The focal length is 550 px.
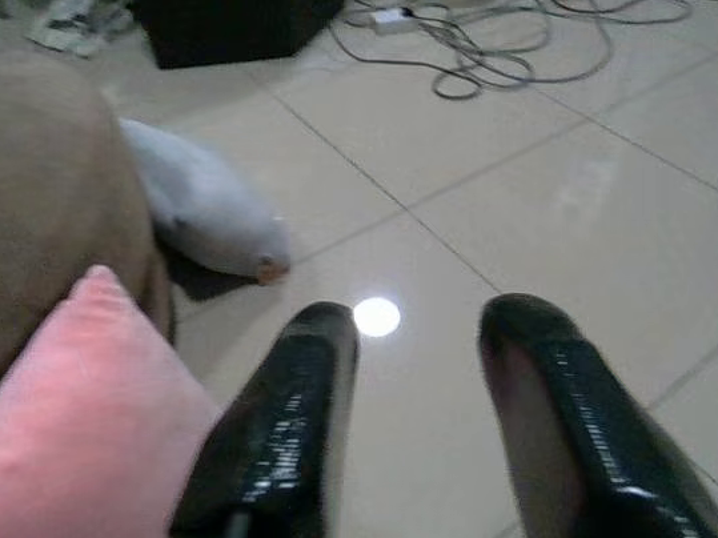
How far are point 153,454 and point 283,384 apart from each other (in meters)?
0.479

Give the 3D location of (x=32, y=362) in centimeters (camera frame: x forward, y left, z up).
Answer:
(46.4, 27.3, -7.9)

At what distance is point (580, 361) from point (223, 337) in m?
0.878

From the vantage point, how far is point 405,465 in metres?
0.741

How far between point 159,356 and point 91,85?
46.0 cm

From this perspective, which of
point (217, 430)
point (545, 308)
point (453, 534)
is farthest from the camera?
point (453, 534)

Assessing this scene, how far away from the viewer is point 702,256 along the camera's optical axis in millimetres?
959

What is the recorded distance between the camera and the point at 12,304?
1.620 ft

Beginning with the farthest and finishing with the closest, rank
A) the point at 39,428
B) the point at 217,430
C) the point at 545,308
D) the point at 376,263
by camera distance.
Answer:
the point at 376,263 → the point at 39,428 → the point at 545,308 → the point at 217,430

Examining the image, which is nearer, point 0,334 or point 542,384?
point 542,384

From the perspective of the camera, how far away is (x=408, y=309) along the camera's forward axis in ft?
3.020

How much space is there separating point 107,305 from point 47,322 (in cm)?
5.3

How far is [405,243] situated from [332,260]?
141 millimetres

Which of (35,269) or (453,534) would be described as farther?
(453,534)

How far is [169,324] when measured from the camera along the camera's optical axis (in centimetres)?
87.0

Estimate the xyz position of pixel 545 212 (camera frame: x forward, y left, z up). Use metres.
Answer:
(1.057, -0.363, 0.111)

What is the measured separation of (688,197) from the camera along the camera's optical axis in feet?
3.483

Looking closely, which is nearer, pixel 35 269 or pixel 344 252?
pixel 35 269

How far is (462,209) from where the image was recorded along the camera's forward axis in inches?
42.43

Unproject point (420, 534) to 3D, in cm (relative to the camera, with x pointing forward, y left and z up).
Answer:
(68.2, -7.7, -33.5)

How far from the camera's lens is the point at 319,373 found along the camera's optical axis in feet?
0.229

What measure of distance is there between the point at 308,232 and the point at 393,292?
0.727 feet

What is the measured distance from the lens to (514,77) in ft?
4.589
